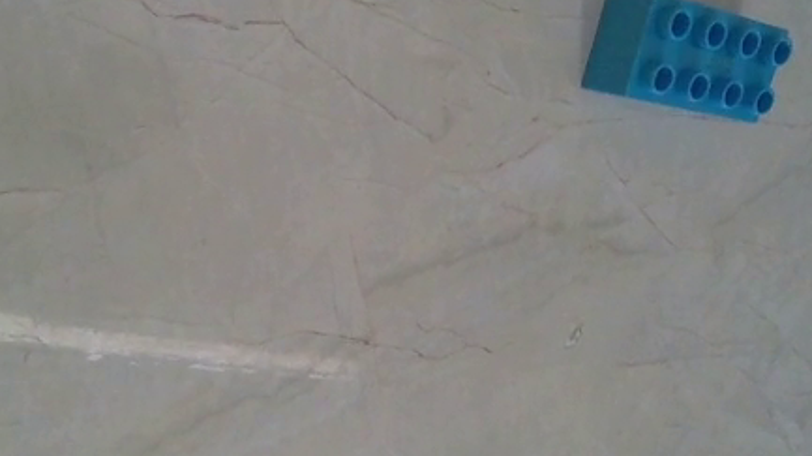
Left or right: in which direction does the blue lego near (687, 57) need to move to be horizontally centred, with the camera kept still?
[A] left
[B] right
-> A
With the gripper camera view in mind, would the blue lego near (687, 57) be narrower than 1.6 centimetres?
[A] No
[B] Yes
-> A
